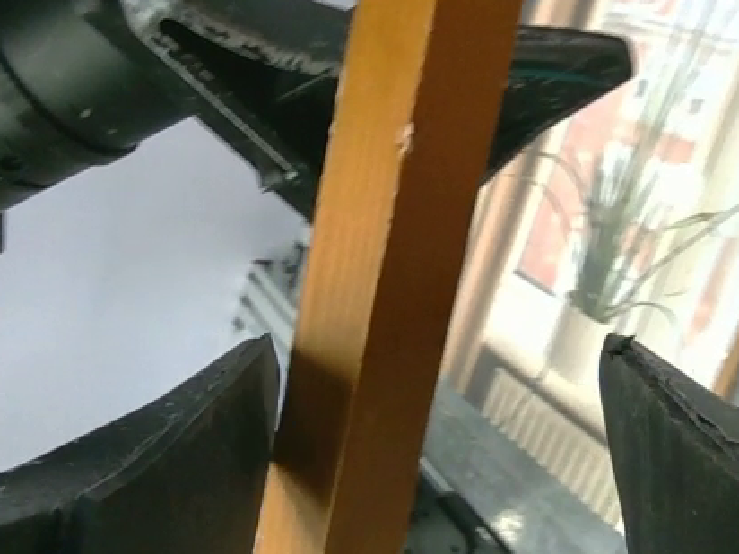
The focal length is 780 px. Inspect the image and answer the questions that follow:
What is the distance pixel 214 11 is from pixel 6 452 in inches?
31.48

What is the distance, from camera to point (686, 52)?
44.0cm

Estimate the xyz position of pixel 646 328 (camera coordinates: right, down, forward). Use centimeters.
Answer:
(16.9, 3.2, 45.7)

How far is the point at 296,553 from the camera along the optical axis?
130 mm

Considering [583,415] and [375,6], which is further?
[583,415]

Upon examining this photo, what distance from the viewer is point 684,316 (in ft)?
1.434

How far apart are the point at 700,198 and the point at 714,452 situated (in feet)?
1.256

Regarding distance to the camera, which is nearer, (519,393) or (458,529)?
(519,393)

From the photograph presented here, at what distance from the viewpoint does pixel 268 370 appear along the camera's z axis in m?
0.141

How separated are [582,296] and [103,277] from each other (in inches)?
19.25

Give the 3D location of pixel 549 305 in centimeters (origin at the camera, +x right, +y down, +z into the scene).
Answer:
(12.3, 2.0, 51.8)

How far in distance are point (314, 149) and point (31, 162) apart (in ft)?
0.273

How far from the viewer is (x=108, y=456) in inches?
3.58

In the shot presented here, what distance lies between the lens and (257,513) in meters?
0.134

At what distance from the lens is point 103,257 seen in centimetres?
77.3

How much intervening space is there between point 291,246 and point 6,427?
334mm

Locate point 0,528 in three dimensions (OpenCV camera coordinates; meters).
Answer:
(-0.027, 0.019, 0.061)

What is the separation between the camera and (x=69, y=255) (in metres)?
0.755

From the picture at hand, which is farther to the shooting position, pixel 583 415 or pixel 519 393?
pixel 519 393

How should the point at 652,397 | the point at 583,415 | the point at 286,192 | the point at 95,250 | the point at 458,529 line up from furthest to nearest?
the point at 95,250, the point at 458,529, the point at 583,415, the point at 286,192, the point at 652,397

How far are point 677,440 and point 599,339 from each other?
0.403 metres

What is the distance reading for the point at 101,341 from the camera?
0.816 metres

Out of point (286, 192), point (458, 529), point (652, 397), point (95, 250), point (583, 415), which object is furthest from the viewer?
point (95, 250)
